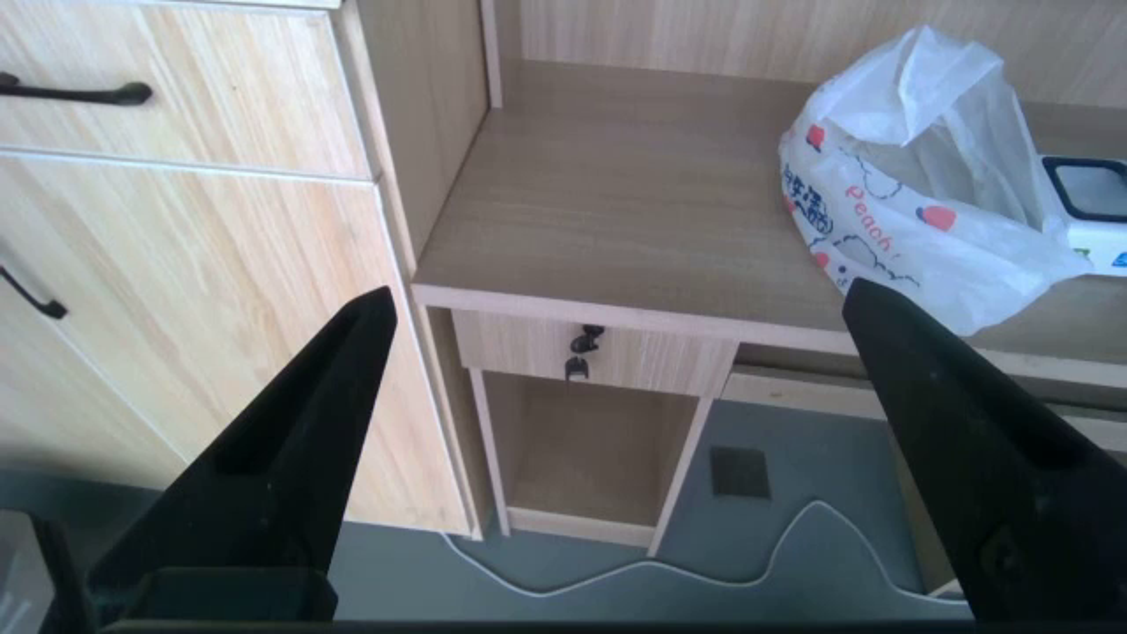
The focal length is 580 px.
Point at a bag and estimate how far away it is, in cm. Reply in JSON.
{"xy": [925, 205], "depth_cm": 46.8}
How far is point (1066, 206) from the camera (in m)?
0.529
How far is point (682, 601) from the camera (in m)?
0.999
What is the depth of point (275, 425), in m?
0.091
